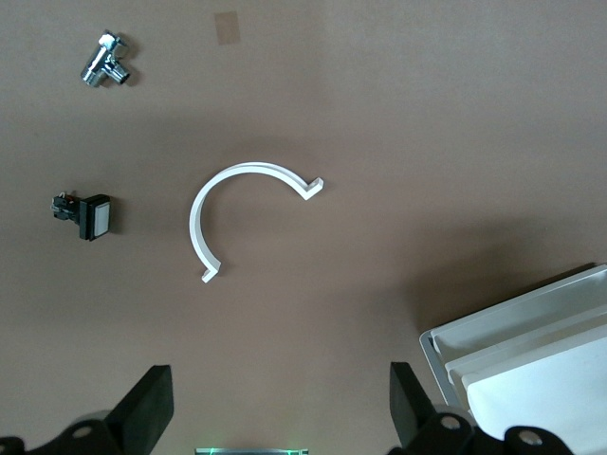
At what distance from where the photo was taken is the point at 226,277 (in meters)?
0.493

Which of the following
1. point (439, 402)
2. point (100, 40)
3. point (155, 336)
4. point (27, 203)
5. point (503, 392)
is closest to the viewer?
point (503, 392)

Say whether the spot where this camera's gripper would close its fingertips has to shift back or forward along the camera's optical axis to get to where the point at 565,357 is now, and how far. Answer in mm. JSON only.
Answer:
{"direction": "forward", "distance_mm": 127}

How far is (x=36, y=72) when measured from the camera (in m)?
0.392

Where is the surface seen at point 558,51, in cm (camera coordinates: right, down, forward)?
(27.1, -19.4, 39.3)

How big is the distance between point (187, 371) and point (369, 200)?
37.3 cm

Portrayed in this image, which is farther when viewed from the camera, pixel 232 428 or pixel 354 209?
pixel 232 428

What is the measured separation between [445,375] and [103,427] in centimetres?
44.2

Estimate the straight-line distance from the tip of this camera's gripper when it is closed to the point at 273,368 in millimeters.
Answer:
418

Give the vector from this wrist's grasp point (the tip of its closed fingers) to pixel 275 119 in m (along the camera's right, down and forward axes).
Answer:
(-0.025, -0.189, 0.251)

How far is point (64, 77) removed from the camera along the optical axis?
1.293 feet

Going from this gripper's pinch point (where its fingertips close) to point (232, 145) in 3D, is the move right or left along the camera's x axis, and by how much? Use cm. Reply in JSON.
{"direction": "left", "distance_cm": 7.5}

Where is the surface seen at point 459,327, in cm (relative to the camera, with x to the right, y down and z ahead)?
(21.4, 13.4, 51.2)

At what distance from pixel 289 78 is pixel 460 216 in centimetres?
26.8

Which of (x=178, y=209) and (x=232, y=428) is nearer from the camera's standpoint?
(x=178, y=209)

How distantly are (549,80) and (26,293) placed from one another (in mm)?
706

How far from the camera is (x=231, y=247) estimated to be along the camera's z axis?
1.562 feet

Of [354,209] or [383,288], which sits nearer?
[354,209]

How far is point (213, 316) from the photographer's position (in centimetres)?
51.6

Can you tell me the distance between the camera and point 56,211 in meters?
0.435

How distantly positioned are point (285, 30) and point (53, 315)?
19.09 inches

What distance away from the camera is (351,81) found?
40.0cm

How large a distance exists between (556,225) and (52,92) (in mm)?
623

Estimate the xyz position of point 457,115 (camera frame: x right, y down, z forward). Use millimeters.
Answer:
(172, -133, 416)

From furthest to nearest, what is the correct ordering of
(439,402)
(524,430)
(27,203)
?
(439,402), (27,203), (524,430)

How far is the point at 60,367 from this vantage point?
54.8 cm

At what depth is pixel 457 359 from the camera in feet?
1.535
